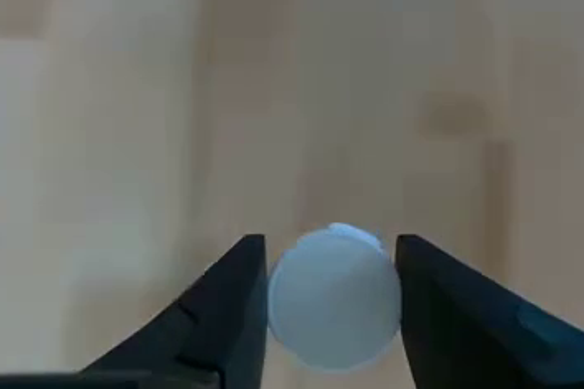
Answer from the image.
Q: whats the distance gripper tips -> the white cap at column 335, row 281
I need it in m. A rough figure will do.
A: It measures 0.01 m.
